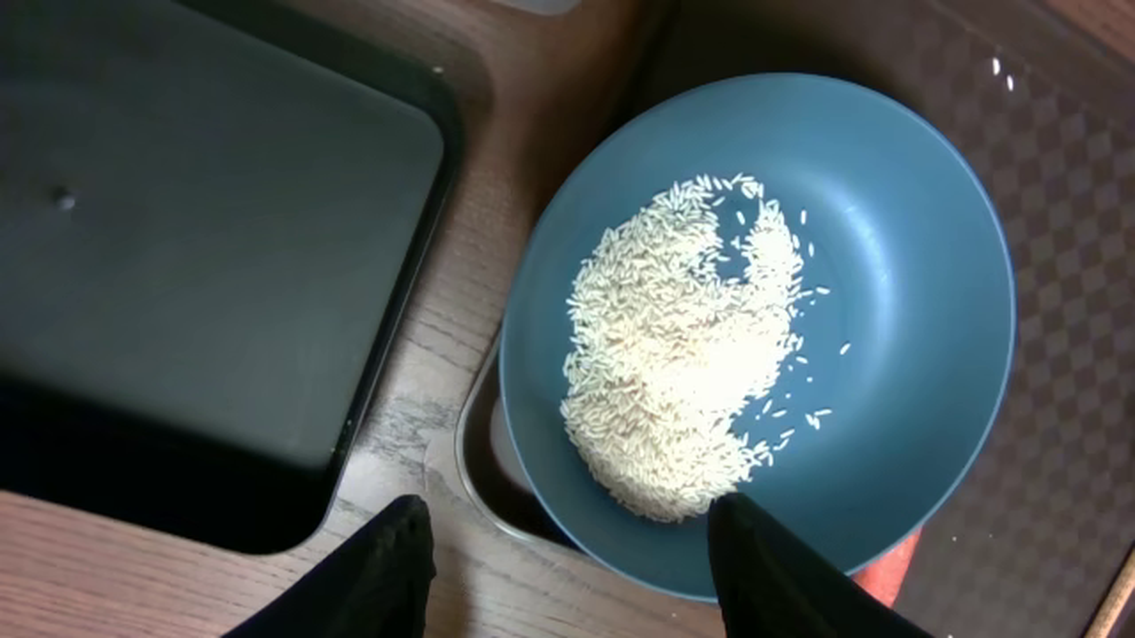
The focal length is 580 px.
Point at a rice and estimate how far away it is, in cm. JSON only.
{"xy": [683, 342], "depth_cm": 25.0}
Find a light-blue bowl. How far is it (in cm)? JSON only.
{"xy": [848, 158], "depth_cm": 22.9}
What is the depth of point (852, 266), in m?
0.255
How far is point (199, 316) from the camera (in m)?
0.228
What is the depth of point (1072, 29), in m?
0.256
